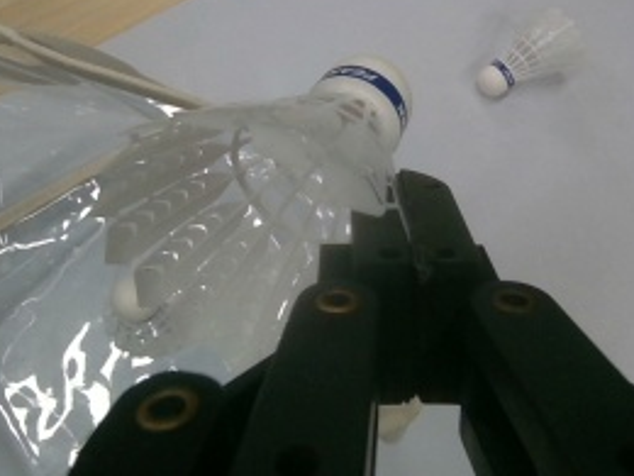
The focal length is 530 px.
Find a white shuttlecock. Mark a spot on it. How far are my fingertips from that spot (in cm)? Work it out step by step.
Where the fingertips would meet: at (389, 218), depth ≈ 11.4 cm
White shuttlecock: at (542, 52), depth ≈ 41.5 cm
Ahead = object depth - fingertip depth = 41.5 - 11.4 = 30.1 cm
Right of the fingertips ≈ 14.6 cm
Down from the fingertips ≈ -11.1 cm
Straight-line distance = √(ahead² + right² + down²) = √(30.1² + 14.6² + (-11.1)²) = 35.2 cm
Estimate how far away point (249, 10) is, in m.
0.428
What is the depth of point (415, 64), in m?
0.438
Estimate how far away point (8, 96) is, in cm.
37.6
